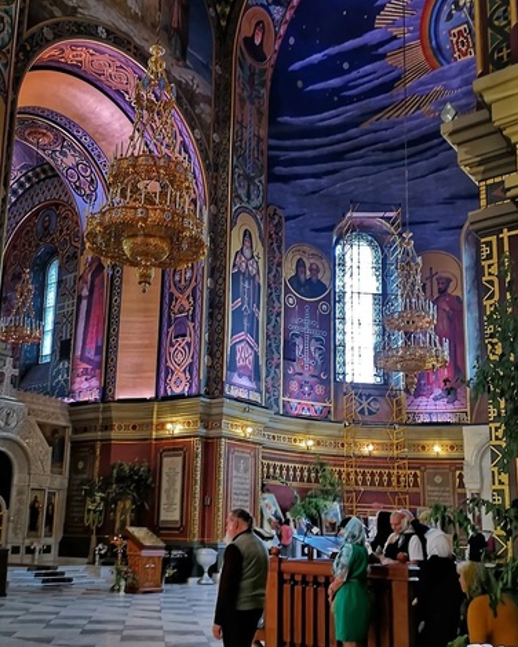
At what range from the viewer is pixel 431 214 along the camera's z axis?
22.2 m

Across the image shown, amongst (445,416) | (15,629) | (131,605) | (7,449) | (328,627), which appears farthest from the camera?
(445,416)

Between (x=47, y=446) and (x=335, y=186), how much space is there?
10.4 m

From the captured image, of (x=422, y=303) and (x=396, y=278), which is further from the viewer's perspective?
(x=396, y=278)

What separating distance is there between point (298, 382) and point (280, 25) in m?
9.11

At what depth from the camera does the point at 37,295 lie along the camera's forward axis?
2300cm

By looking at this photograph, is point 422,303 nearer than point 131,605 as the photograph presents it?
No

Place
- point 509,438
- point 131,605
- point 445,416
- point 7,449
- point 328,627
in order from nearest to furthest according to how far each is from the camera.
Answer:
point 509,438 → point 328,627 → point 131,605 → point 7,449 → point 445,416

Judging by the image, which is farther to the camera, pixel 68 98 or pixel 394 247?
pixel 394 247

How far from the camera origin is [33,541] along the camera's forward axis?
59.4ft

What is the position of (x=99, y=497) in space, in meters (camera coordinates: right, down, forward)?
(-3.49, 3.81, 17.90)

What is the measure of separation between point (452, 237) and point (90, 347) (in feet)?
32.8

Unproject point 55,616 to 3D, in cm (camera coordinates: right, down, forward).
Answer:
(-253, 364, 1020)

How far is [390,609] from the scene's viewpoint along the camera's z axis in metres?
6.37

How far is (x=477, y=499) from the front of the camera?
557cm

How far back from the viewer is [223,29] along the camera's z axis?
763 inches

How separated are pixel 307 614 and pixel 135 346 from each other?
1278 cm

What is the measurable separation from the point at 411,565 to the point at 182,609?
5894 mm

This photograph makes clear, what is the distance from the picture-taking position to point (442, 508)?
5.72 m

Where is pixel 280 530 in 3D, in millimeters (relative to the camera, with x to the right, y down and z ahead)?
(406, 3980, 15865)

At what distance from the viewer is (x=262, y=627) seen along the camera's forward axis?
28.6 ft

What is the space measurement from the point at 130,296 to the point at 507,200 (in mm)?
14311

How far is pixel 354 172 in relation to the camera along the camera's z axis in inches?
892
